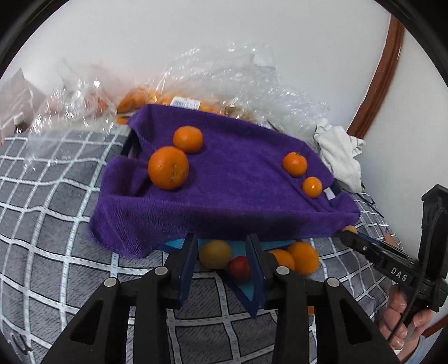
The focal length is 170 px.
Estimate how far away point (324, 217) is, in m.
0.174
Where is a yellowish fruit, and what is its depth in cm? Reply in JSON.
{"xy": [214, 254], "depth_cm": 12.4}
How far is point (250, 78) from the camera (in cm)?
34.4
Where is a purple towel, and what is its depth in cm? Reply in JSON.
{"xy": [224, 179], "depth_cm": 20.7}
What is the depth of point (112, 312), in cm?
4.4
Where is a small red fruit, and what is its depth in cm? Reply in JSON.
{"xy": [239, 267], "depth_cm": 12.3}
